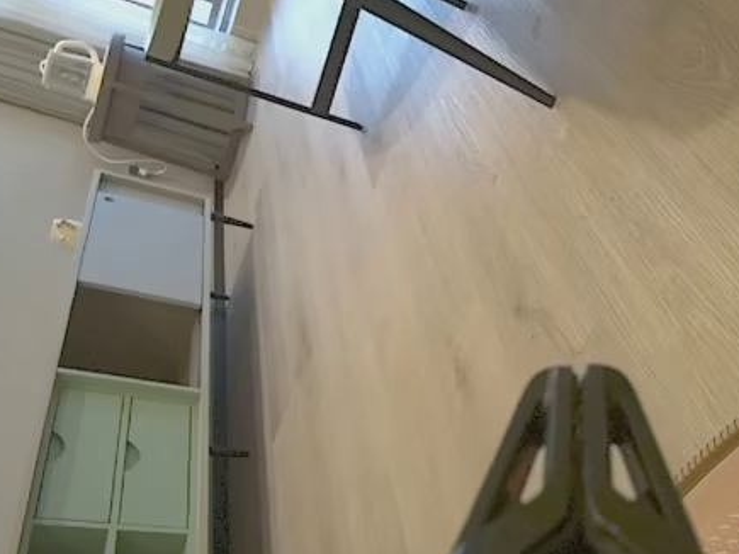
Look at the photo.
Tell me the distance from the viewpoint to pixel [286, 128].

Somewhere near 276.6 cm.

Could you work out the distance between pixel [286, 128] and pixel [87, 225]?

Best guess: 64.1 cm.

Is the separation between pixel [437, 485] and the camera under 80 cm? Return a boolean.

False

